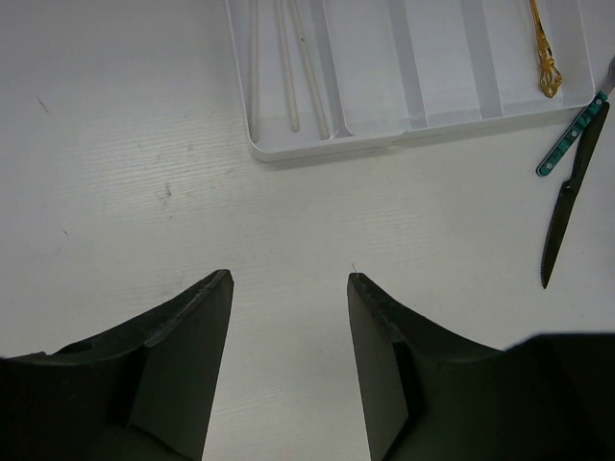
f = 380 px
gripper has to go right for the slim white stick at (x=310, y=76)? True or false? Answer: True.
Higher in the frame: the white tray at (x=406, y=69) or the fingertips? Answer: The white tray at (x=406, y=69) is higher in the frame.
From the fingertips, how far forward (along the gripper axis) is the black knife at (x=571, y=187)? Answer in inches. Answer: I'd say 8.5 in.
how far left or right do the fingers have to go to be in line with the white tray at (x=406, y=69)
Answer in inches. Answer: From here, 4.2 in to the right.
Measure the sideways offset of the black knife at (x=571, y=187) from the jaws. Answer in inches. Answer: About 11.5 in to the right, I think.
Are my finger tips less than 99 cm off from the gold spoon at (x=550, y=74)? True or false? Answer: True.
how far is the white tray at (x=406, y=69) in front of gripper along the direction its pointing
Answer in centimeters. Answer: Around 28.6 cm forward.
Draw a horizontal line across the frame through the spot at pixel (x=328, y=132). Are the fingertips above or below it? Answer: In the frame, the fingertips are below the spot at pixel (x=328, y=132).
